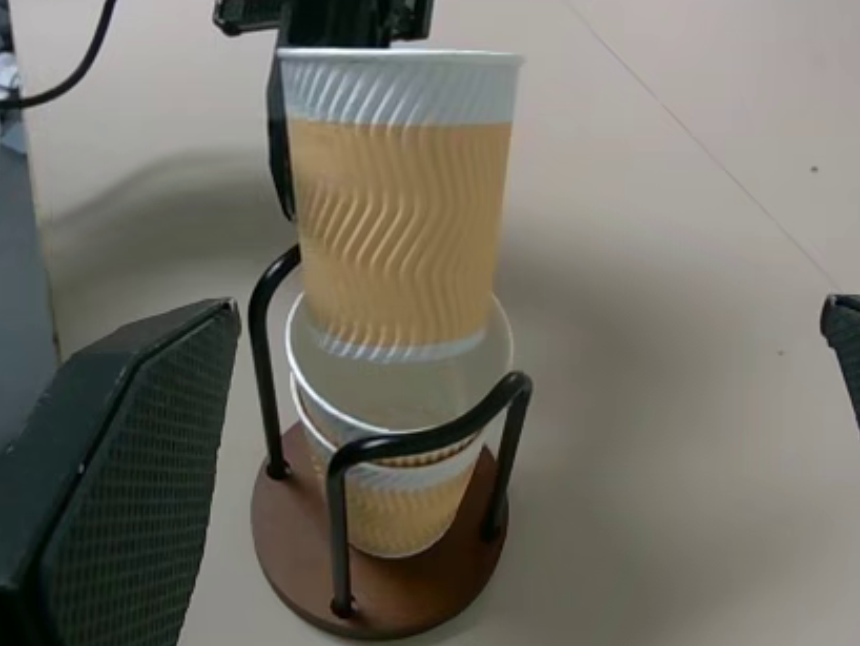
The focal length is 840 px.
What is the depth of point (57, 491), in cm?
6.2
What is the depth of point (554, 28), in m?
0.603
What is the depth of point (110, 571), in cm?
6.6
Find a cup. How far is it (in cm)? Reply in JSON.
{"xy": [398, 131], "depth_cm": 20.1}
